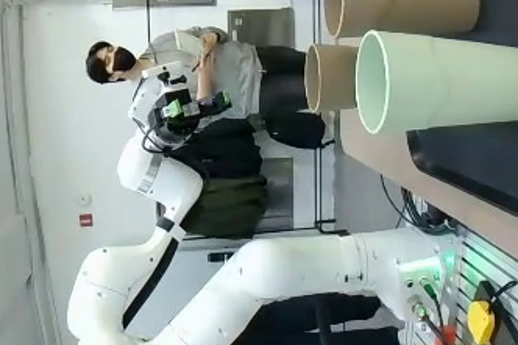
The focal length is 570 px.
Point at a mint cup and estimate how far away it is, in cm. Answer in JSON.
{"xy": [450, 80], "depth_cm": 43.4}
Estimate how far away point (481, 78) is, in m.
0.441
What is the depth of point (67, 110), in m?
4.531
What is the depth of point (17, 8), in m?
4.174
